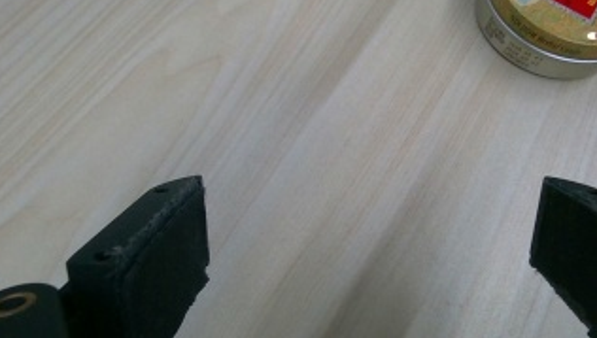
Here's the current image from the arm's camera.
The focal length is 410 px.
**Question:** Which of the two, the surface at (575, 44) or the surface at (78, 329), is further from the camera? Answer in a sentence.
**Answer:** Given the surface at (575, 44) and the surface at (78, 329), the farther one from the lens is the surface at (575, 44).

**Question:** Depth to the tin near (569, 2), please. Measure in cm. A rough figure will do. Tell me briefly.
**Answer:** The tin near (569, 2) is at a depth of 15cm.

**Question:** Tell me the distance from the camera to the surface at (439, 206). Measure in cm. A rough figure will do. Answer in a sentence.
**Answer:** The camera sees the surface at (439, 206) at a depth of 15cm.

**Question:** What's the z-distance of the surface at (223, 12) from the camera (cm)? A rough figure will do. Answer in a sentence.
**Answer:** The photo places the surface at (223, 12) at a depth of 19cm.

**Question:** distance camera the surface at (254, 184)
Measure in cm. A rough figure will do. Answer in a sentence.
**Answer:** The range from the camera to the surface at (254, 184) is 16cm.

